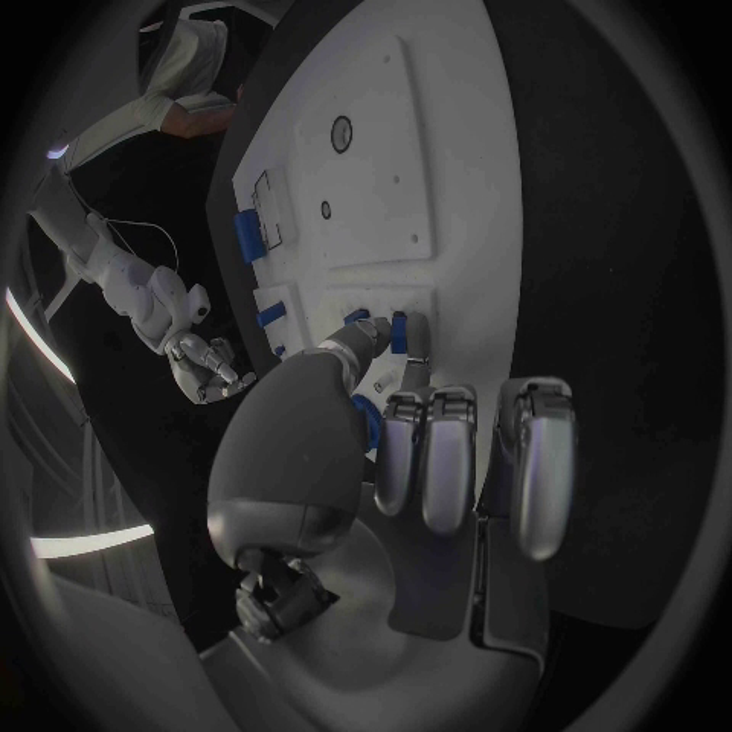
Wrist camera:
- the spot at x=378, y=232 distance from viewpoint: 12 centimeters
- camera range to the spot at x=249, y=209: 22 centimeters
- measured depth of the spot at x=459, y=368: 13 centimeters
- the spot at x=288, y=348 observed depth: 28 centimeters
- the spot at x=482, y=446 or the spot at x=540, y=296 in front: The spot at x=540, y=296
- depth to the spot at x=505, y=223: 8 centimeters
